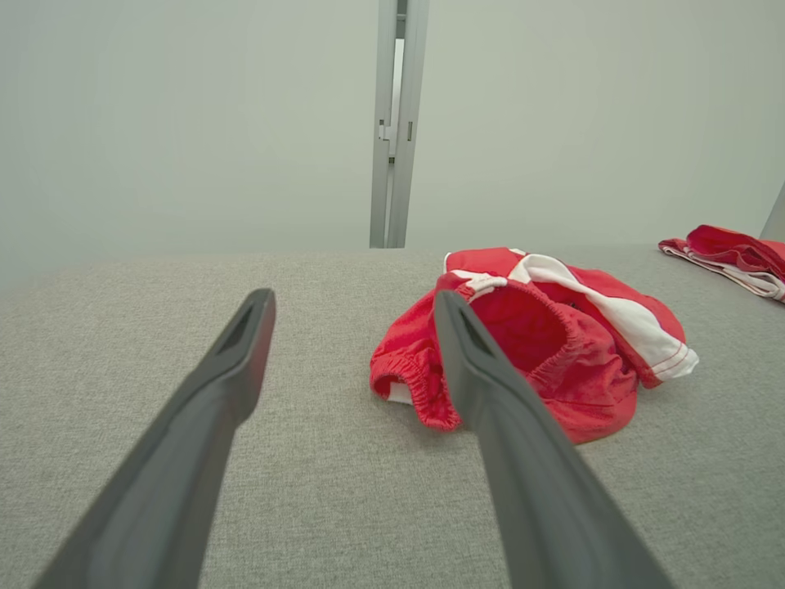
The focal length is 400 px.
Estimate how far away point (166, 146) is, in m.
0.739
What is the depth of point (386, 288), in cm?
42.1
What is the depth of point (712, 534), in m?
0.208
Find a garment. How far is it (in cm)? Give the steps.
Pixel: (780, 271)
Endpoints: (755, 293), (778, 242)
Span in the image = √((778 − 755)² + (293 − 242)²) = 56 px
Physical span ≈ 6.4 cm
Depth = focal length × physical span / span in the image = 400 × 6.4 / 56 = 45.7 cm
